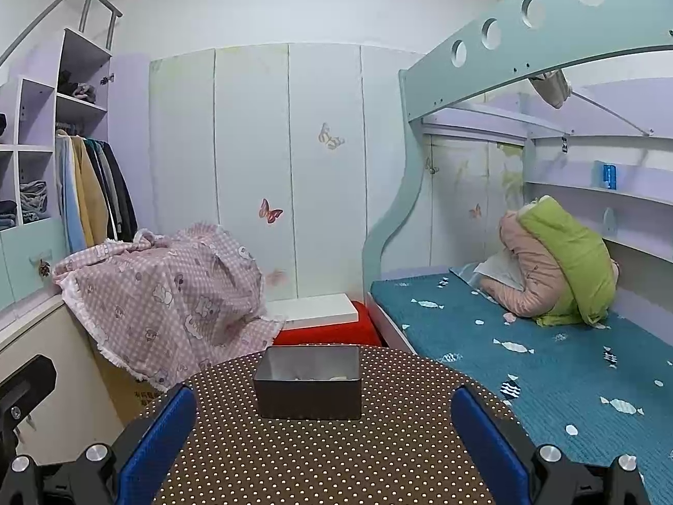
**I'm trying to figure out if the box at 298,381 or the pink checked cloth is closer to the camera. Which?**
Going with the box.

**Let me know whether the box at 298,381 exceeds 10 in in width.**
no

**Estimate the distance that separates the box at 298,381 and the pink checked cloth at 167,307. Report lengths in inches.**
Around 27.4 in, point to point.

